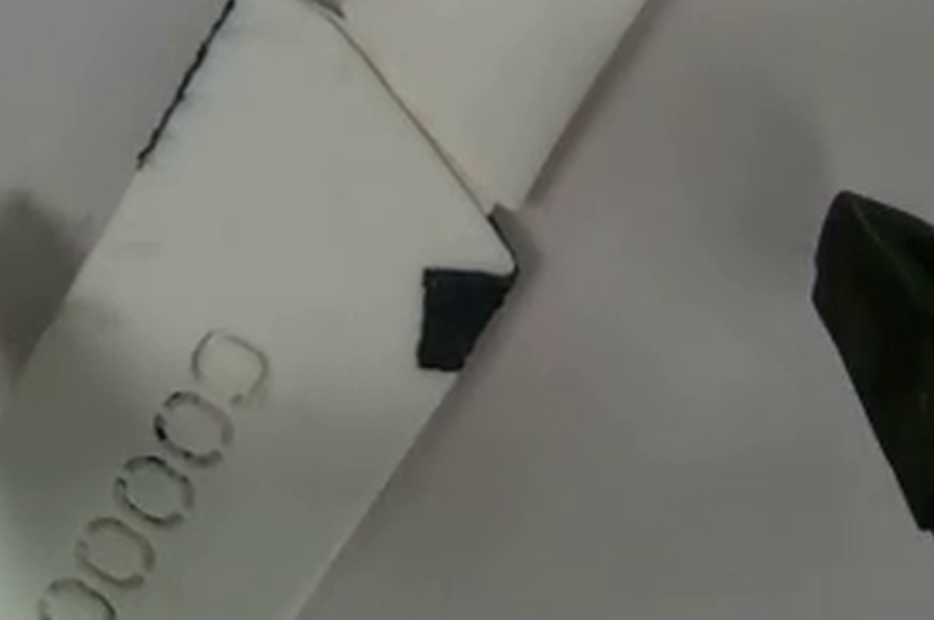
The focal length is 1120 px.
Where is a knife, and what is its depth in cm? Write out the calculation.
Pixel: (288, 291)
Endpoints: (161, 121), (493, 315)
Size in the image = √((493 − 161)² + (315 − 121)²) = 385 px
Real size ≈ 4.3 cm
Depth = focal length × real size / size in the image = 1120 × 4.3 / 385 = 12.5 cm
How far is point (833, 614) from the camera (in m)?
0.140
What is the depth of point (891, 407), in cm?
10.7
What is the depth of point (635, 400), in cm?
13.8
